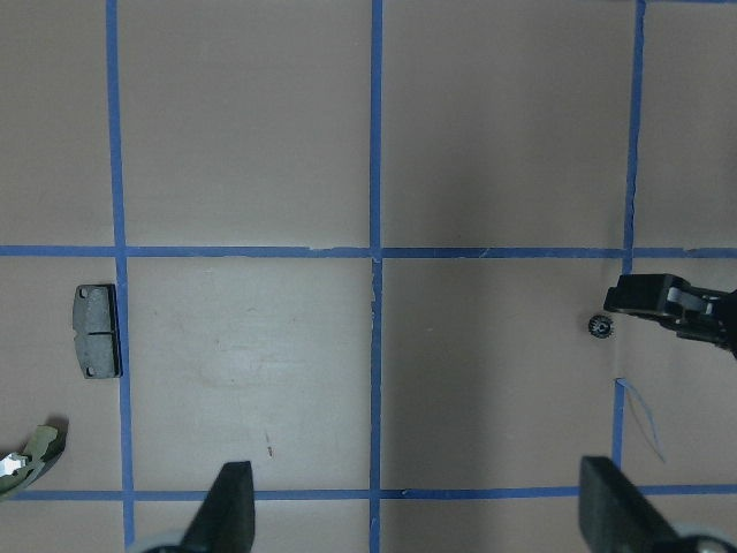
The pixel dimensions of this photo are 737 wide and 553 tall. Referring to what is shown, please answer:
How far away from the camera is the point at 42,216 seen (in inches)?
19.54

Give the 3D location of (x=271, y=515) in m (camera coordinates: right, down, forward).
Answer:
(-0.099, 0.235, 0.529)

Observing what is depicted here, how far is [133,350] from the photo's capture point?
510 mm

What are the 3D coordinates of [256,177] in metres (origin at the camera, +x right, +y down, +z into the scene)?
(-0.108, -0.094, 0.499)

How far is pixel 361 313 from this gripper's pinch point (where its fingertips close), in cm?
35.5

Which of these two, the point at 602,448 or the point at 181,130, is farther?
the point at 602,448

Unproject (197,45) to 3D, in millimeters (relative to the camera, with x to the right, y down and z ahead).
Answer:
(-158, -212, 486)

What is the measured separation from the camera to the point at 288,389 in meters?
0.518

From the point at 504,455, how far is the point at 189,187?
1.315 ft

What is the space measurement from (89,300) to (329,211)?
0.784 ft

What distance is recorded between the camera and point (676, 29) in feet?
1.632

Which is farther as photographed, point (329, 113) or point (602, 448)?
point (602, 448)

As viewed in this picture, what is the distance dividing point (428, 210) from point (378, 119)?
0.318 ft

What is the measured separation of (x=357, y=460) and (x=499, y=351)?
0.175 m

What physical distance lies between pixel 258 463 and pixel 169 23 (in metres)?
0.421

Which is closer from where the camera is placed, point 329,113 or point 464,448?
point 329,113

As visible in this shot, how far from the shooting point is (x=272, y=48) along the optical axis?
488 mm

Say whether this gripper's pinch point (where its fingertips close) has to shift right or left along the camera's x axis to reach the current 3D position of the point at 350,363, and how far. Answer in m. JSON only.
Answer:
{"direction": "left", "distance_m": 0.033}

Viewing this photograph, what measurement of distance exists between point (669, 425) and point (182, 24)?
0.605m

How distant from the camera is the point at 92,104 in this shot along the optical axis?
19.22 inches

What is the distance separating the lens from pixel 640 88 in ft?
1.646

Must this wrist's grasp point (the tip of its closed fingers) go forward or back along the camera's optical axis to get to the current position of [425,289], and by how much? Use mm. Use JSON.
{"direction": "forward", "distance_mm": 353}

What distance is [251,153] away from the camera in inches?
19.55

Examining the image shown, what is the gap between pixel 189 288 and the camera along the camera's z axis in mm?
507

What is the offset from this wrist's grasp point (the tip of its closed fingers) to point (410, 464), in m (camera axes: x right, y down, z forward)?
(0.026, 0.127, 0.369)
